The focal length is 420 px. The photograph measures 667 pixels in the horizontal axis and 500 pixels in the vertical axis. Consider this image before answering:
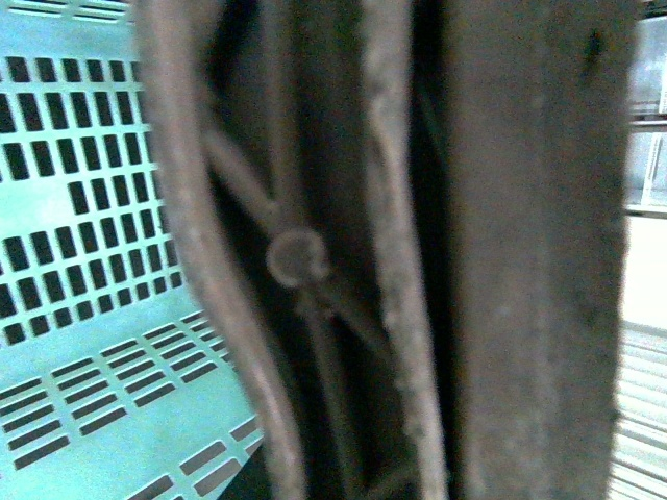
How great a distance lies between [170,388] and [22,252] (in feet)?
0.37

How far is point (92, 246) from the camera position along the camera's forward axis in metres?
0.26

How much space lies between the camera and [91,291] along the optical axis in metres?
0.26

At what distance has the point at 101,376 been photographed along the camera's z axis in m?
0.25

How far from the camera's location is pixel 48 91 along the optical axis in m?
0.22

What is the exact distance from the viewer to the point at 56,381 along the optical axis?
24.5 cm

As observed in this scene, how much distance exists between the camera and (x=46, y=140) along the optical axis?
0.23m

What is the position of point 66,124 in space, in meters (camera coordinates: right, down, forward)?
(-0.150, -0.073, 0.231)

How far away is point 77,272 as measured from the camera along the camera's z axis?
25.3 cm

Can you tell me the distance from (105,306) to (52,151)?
3.91 inches

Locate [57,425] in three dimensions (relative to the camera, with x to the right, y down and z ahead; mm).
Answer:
(-145, 90, 217)

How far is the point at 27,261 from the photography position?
0.770ft

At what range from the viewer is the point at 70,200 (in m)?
0.24

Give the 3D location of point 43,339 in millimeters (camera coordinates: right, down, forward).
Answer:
(-174, 50, 247)

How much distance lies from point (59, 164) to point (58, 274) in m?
0.07
